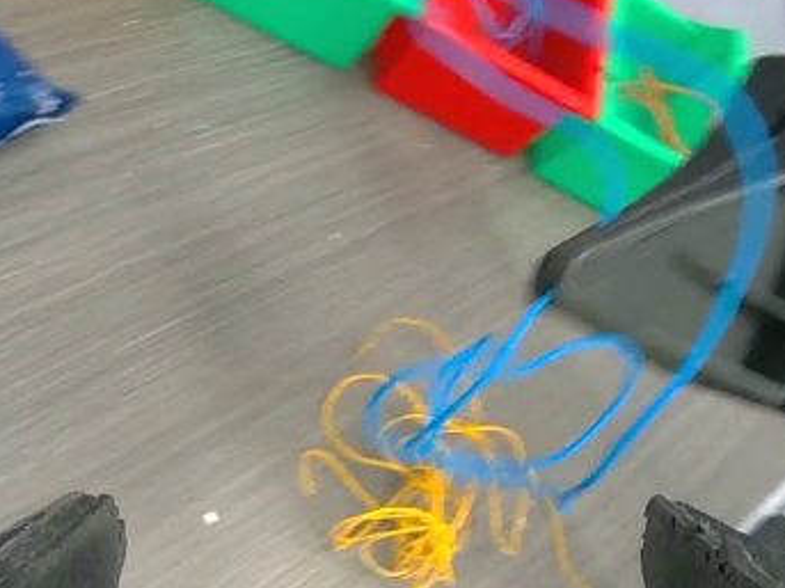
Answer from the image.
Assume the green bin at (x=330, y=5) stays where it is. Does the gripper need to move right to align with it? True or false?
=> False
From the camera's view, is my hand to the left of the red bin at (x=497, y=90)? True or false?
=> True
